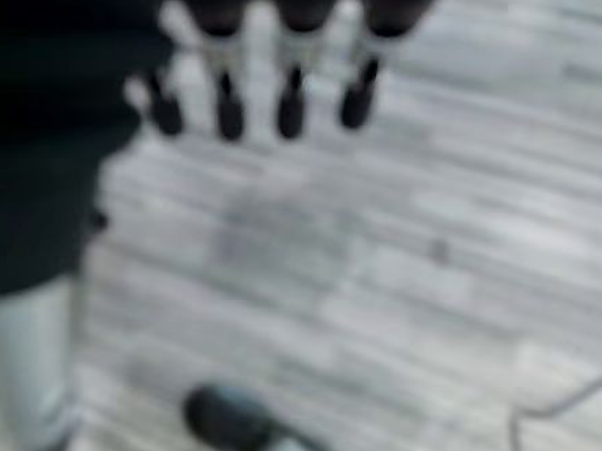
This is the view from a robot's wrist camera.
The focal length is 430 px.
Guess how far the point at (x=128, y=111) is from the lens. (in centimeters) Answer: It's roughly 7.8 cm from the lens.
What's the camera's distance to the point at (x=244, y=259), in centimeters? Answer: 59.3 cm, roughly.
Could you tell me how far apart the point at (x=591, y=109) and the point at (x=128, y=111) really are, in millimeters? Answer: Looks like 751 mm.
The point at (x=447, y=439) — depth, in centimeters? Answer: 51.4 cm.
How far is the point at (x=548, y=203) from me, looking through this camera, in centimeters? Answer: The depth is 61.0 cm.
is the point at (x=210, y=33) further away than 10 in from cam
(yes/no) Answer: no
